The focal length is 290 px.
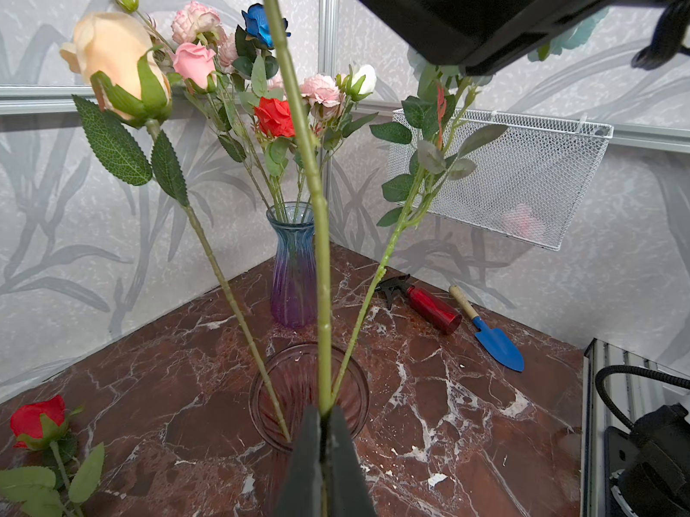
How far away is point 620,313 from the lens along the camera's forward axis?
0.598 meters

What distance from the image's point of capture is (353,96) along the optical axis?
1.750 feet

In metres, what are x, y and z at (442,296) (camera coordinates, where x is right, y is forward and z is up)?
(0.231, 0.712, -0.085)

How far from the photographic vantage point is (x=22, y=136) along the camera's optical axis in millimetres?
368

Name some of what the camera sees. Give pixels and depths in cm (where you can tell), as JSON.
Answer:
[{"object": "red spray bottle", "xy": [429, 304], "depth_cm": 62.8}, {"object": "blue-purple vase", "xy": [294, 268], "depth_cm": 53.3}, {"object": "blue trowel", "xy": [496, 345], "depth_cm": 59.0}, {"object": "leafy stem", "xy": [400, 225]}]

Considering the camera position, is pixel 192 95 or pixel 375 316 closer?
pixel 192 95

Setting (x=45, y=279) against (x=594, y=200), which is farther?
(x=594, y=200)

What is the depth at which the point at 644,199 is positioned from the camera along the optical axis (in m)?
0.522

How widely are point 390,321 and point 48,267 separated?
614 mm

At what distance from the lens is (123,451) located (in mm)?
375

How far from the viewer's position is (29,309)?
16.90 inches

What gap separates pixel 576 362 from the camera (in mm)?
580

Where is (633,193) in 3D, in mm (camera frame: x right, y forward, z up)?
(489, 527, 104)

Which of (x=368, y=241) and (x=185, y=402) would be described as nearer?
(x=185, y=402)

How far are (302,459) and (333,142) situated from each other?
509 millimetres

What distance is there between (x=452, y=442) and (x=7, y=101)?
721mm

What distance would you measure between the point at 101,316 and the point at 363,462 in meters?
0.523

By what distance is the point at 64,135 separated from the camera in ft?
1.320
